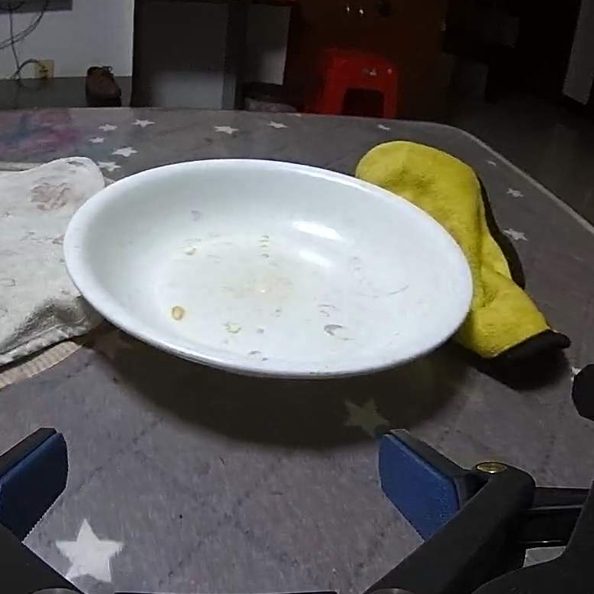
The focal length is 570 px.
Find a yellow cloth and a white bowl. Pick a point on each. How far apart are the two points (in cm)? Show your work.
Yellow cloth: at (415, 172), depth ≈ 38.1 cm
White bowl: at (274, 269), depth ≈ 35.8 cm
Gap in the image plane ≈ 12.6 cm
Depth gap = 38.1 - 35.8 = 2.3 cm
Total distance = sqrt(gap in the image plane^2 + depth gap^2) = sqrt(12.6^2 + 2.3^2) = 12.8 cm
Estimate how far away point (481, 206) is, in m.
0.383
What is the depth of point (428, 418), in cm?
26.4
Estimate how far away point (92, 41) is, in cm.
220.5
